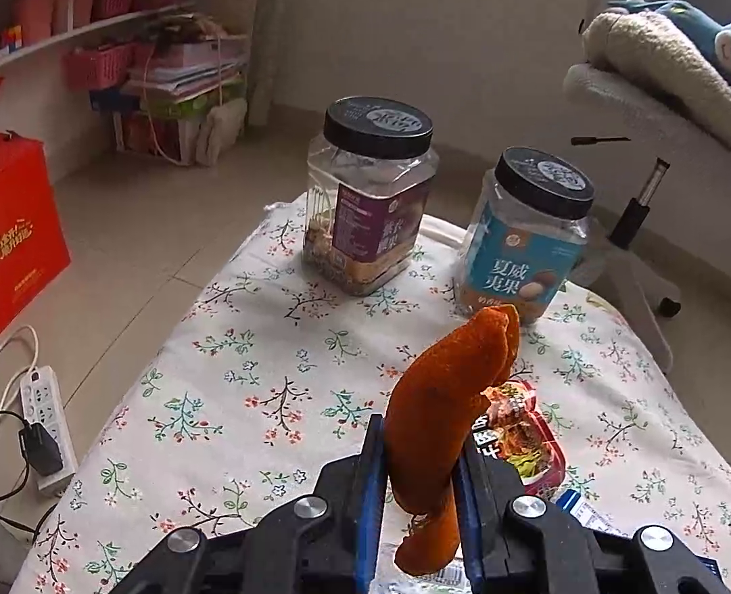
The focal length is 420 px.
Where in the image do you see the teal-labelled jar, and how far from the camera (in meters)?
(526, 236), 0.330 meters

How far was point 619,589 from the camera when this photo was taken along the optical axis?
0.053 meters

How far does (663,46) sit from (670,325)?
77.4 centimetres

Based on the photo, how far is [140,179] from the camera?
1.003 m

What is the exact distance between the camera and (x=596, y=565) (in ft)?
0.184

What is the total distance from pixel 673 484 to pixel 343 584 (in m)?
0.390

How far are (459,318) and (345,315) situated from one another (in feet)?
0.373

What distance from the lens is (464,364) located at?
8.5 cm

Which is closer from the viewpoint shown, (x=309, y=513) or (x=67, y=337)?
(x=309, y=513)

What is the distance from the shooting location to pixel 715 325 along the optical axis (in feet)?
3.108

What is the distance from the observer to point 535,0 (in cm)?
83.4

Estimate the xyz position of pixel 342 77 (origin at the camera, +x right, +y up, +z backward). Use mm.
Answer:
(-86, 664, -1142)

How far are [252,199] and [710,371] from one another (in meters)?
1.254

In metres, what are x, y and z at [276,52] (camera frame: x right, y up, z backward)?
(-0.294, 0.753, -1.112)

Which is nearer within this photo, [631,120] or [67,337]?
[631,120]

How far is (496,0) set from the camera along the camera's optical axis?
871 millimetres

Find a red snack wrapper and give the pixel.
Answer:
(522, 432)

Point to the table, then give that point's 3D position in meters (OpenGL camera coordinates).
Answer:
(224,366), at (-0.116, -0.054, -0.323)

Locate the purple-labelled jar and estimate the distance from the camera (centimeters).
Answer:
(363, 195), 33.0 centimeters

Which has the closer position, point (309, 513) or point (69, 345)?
point (309, 513)

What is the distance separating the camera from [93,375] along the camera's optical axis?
57.4 centimetres
